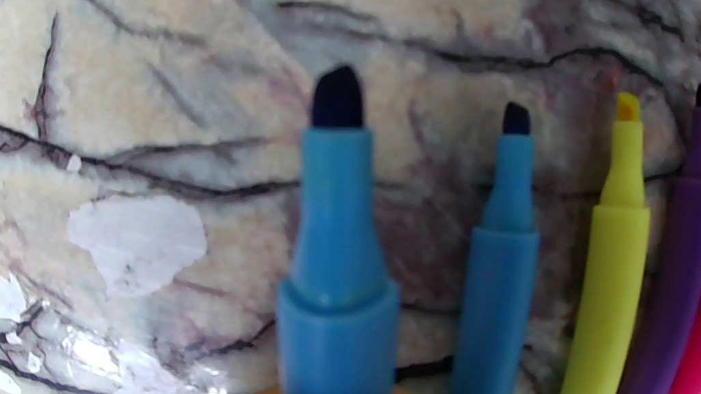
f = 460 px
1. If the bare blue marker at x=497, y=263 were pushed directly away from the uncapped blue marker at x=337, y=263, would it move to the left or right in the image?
right
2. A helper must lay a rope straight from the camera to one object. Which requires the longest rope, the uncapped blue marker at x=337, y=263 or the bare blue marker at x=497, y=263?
the bare blue marker
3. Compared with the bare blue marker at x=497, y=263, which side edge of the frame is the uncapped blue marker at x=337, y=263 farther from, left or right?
right
